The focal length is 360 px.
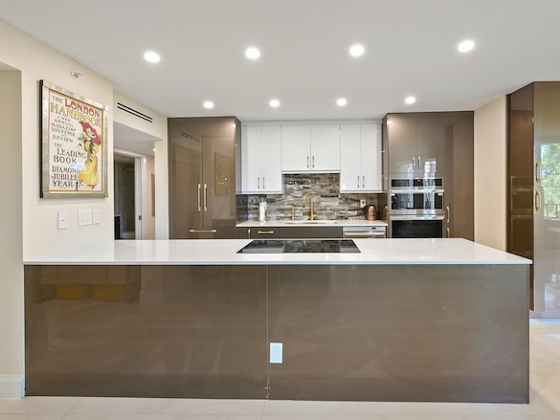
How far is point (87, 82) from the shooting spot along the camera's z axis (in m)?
2.88

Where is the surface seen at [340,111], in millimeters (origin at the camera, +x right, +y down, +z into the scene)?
(742, -1213, 4419)

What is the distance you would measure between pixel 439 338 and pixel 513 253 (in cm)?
214

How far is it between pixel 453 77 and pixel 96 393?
3.69 m

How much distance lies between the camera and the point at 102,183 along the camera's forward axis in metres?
2.95

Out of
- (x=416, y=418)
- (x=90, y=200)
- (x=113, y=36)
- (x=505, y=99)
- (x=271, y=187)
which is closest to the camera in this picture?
(x=416, y=418)

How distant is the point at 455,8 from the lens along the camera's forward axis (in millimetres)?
2046

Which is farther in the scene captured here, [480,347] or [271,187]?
[271,187]

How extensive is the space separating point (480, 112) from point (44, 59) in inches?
175

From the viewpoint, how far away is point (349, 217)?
17.5 ft

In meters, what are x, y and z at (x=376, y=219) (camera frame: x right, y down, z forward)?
(1.40, 0.14, 5.21)

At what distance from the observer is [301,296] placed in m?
2.18

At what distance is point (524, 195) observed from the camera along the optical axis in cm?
356

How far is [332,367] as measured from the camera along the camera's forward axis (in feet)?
7.16

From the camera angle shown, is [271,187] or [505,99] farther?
[271,187]

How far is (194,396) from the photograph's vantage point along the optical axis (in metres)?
2.22

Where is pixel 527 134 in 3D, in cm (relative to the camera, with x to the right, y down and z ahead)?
(242, -74, 351)

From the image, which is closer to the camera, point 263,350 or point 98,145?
point 263,350

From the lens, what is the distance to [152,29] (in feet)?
7.51

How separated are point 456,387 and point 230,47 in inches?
106

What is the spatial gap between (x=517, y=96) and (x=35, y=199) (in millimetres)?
4337

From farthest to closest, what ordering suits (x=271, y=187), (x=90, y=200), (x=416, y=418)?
(x=271, y=187), (x=90, y=200), (x=416, y=418)

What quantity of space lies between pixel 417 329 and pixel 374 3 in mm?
1898
